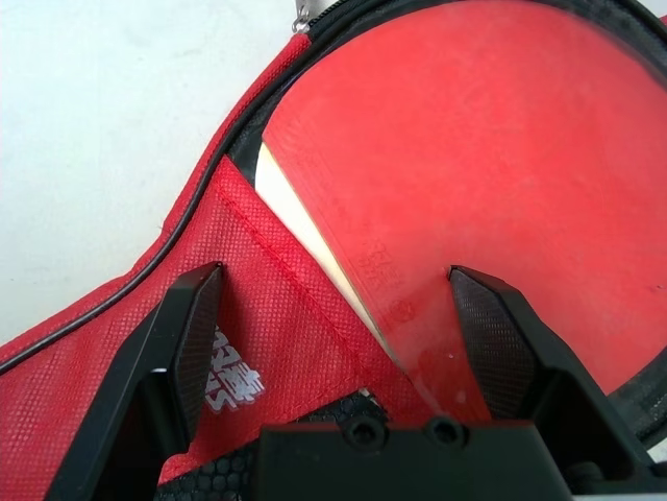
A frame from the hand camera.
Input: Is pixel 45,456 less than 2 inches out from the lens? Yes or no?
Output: no
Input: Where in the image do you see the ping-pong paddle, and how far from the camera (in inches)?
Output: 491,157, 5.3 inches
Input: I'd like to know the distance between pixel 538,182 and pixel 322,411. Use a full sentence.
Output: The distance separating pixel 538,182 and pixel 322,411 is roughly 3.9 inches.
